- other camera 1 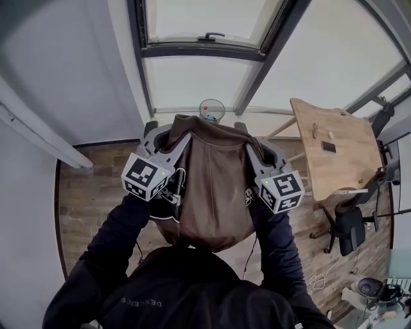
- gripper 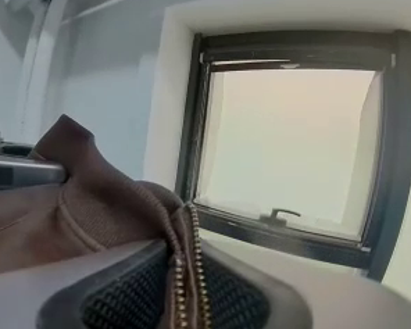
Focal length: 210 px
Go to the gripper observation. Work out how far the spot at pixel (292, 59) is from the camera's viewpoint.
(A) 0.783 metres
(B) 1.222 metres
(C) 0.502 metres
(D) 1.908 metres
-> A
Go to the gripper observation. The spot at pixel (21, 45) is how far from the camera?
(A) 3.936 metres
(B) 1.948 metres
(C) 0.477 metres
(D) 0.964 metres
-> D
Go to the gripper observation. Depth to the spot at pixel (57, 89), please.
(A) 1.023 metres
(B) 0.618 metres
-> A
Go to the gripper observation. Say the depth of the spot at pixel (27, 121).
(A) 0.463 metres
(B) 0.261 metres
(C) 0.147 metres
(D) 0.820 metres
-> D
